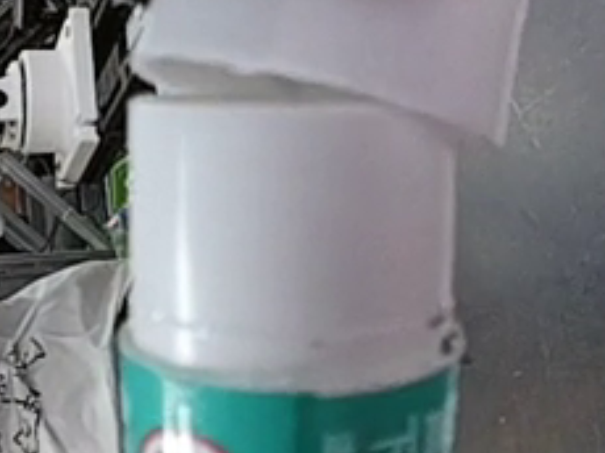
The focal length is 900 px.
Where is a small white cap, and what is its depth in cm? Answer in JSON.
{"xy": [293, 219], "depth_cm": 4.9}
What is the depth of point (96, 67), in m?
0.87
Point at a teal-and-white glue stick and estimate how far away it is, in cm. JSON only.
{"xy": [293, 338], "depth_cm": 5.0}
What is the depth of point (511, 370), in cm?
33.7
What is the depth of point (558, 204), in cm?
30.6
